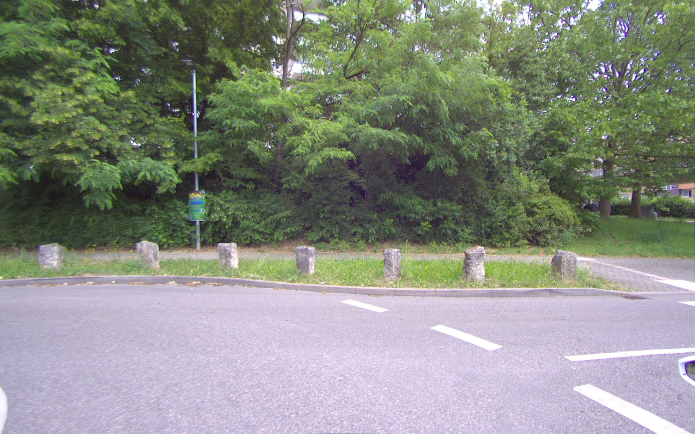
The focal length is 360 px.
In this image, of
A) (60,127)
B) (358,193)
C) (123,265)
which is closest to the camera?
(123,265)

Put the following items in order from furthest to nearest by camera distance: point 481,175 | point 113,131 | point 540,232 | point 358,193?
point 358,193 → point 481,175 → point 540,232 → point 113,131

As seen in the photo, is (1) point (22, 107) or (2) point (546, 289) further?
(1) point (22, 107)

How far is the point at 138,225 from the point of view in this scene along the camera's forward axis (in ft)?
37.2

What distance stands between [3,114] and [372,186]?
486 inches

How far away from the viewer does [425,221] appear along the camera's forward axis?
1292cm

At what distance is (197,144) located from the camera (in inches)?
484

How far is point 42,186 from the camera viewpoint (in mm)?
12764

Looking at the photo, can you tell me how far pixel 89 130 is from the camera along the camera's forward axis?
9.14 meters

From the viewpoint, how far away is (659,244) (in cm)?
1342

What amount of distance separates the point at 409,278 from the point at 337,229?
6026mm

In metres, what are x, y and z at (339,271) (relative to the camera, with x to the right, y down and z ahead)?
(-0.24, 1.09, 7.75)

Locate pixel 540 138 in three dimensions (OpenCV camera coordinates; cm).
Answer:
(817, -334, 1531)

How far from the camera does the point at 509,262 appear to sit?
8.26m

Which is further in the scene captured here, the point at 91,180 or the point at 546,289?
the point at 91,180

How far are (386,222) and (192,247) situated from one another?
6.67 metres

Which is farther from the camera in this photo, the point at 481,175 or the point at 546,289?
the point at 481,175

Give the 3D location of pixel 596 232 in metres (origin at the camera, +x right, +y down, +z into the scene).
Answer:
(10.70, 0.55, 15.46)

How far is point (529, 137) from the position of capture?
14.7m

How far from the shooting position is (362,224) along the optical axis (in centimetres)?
1356

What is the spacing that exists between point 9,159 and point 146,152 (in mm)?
4347

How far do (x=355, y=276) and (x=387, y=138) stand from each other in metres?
5.51

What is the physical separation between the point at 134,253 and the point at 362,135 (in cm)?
721
